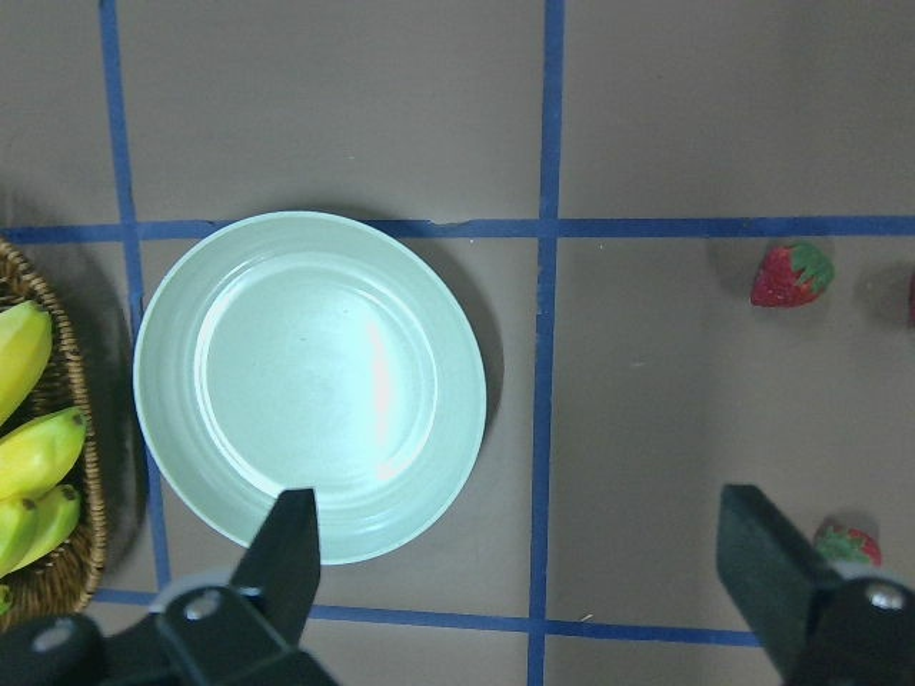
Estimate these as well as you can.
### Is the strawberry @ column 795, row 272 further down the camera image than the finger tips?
No.

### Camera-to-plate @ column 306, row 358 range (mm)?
The plate @ column 306, row 358 sits about 376 millimeters away.

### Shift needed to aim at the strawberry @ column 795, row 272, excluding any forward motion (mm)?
Go 138 millimeters to the right and 38 millimeters up.

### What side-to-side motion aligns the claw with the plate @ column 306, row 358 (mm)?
Should be 107 millimeters to the left.

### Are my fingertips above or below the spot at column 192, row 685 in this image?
In the image, the fingertips are above the spot at column 192, row 685.

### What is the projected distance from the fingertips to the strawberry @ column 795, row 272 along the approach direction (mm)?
It's 169 millimeters.

